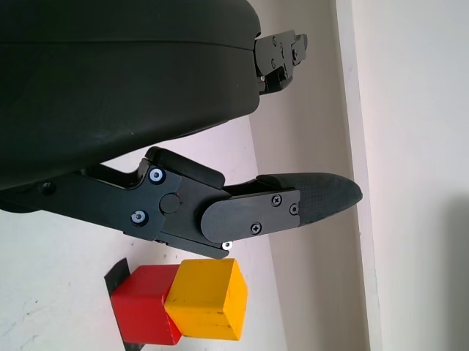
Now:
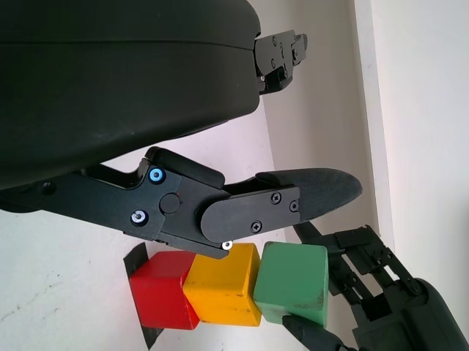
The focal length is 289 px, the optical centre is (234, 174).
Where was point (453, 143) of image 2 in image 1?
[428, 146]
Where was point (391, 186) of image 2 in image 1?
[370, 186]
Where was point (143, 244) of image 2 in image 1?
[124, 260]
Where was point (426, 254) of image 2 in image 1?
[402, 251]
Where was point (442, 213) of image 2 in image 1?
[417, 212]
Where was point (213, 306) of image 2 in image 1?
[194, 323]
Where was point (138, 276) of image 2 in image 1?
[119, 294]
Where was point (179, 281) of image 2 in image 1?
[161, 299]
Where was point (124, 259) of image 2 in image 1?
[104, 277]
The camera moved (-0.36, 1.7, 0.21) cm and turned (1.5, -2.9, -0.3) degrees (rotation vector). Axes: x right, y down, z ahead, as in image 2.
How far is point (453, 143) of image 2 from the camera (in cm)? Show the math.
Match in image 1: (428, 146)
Lens distortion: small
Corrected for the turn = (428, 146) rotated by (-1.5, 2.9, 0.3) degrees = (450, 154)
Disparity in y = 154 − 143 = 11 px
Pixels from centre = 154 − 174 = -20 px
Depth = (focal length × move down − pixels from centre × move ahead) ÷ disparity = (289 × 1.7 − (-20) × 0.21) ÷ 11 = (491.3 − (-4.2)) ÷ 11 = 495.5 ÷ 11 = 45.0 cm
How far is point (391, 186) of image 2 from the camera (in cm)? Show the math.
Match in image 1: (370, 186)
Lens distortion: small
Corrected for the turn = (370, 186) rotated by (-1.5, 2.9, 0.3) degrees = (388, 195)
Disparity in y = 195 − 186 = 9 px, too small to triangulate
Estimated depth ≈ 50.0 cm
